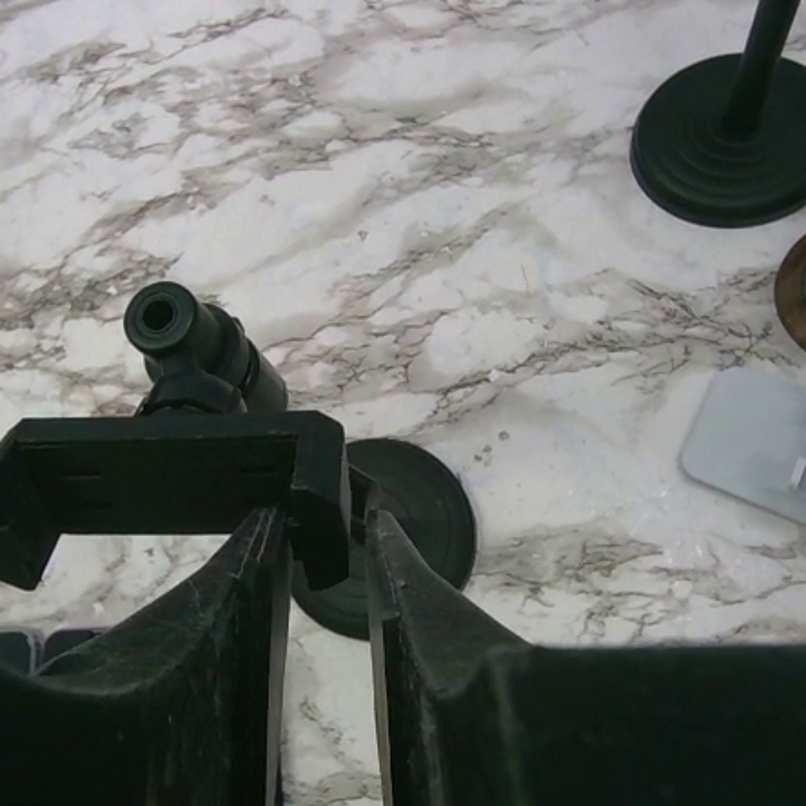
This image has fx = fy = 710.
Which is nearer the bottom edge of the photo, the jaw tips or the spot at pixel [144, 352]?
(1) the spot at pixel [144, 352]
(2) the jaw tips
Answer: 2
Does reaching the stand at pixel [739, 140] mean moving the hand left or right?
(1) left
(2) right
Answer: 2
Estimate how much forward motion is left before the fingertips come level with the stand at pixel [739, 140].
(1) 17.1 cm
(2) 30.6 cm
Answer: 2
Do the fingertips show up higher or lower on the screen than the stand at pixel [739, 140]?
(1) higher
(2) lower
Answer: 2
